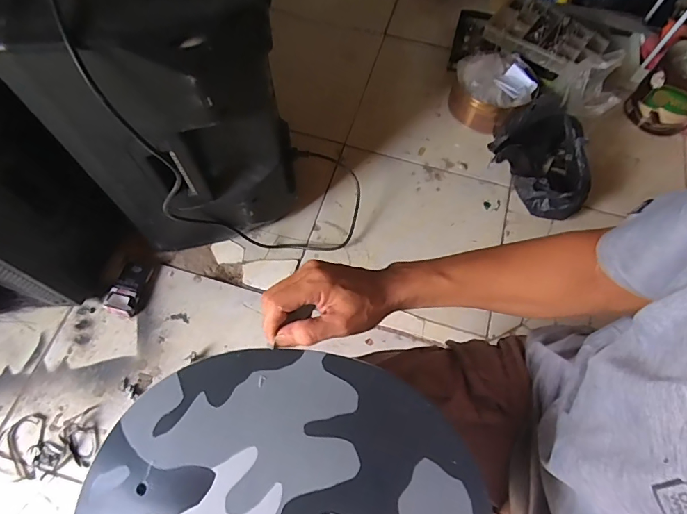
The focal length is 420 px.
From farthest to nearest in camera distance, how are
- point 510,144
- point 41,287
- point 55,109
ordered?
1. point 510,144
2. point 41,287
3. point 55,109

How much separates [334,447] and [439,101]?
3.038 ft

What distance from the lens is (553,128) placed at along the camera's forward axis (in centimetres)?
86.6

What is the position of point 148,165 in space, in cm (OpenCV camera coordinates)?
(-28.7, -13.5, 61.8)

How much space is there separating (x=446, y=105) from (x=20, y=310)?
3.355 ft

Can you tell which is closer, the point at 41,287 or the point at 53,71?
the point at 53,71

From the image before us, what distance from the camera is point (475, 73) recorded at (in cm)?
96.9

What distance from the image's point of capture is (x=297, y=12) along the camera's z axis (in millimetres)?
1247

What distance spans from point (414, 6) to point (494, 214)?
66.3cm

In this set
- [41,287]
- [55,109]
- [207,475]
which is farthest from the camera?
[41,287]

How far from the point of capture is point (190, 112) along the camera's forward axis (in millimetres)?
539

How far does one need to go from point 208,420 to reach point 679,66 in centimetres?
123.5

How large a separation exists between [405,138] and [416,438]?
32.24 inches

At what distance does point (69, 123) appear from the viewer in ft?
1.70

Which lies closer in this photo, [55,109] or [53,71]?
[53,71]

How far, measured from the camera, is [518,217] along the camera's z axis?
0.92 m

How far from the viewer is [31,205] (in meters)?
0.65

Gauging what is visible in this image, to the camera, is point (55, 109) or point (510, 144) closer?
point (55, 109)

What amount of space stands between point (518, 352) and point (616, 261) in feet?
0.57

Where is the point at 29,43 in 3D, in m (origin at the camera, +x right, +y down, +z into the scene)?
(-0.316, -0.215, 0.422)

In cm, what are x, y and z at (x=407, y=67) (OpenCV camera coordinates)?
(16.8, -49.4, 109.5)

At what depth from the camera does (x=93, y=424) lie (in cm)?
73.3

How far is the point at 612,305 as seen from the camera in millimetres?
403
